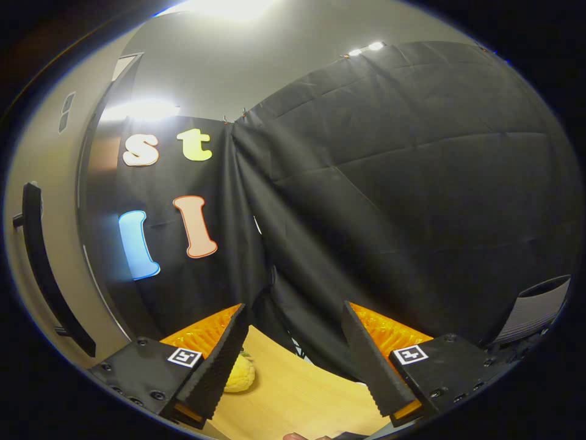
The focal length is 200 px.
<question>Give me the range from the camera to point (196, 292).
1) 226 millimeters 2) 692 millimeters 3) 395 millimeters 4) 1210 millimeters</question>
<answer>2) 692 millimeters</answer>
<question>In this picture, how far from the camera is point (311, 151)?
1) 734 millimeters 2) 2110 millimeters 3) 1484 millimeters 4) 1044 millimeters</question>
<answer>1) 734 millimeters</answer>
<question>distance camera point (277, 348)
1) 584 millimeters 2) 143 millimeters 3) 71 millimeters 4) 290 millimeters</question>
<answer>1) 584 millimeters</answer>
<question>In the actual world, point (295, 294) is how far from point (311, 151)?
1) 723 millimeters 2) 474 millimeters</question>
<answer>1) 723 millimeters</answer>
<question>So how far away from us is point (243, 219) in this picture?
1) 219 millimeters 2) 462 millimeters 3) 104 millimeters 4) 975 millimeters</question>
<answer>4) 975 millimeters</answer>
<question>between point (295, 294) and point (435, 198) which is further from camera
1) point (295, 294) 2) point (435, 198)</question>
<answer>1) point (295, 294)</answer>
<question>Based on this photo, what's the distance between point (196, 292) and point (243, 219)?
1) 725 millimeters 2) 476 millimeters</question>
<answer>2) 476 millimeters</answer>
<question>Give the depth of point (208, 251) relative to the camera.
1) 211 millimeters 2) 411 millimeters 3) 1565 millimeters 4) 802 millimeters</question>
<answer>4) 802 millimeters</answer>
